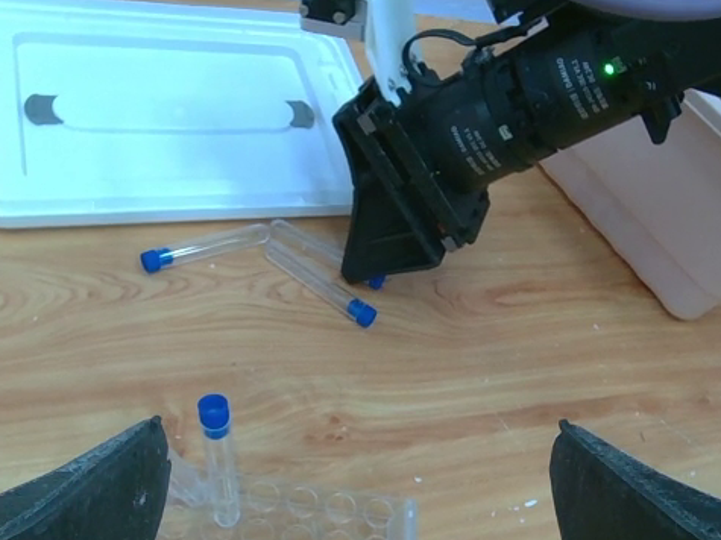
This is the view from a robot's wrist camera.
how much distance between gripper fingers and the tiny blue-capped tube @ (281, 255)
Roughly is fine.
0.30 metres.

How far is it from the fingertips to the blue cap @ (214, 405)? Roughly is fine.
0.14 metres.

